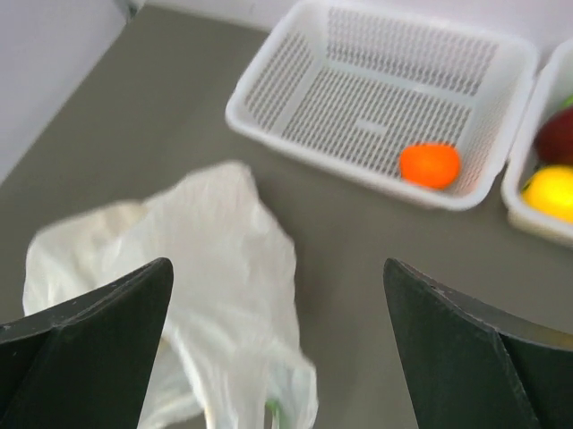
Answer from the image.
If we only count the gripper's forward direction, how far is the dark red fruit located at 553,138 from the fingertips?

252 millimeters.

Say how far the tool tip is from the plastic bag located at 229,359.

160 millimeters.

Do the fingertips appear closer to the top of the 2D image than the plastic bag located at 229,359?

Yes.

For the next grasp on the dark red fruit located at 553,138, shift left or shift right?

Right.

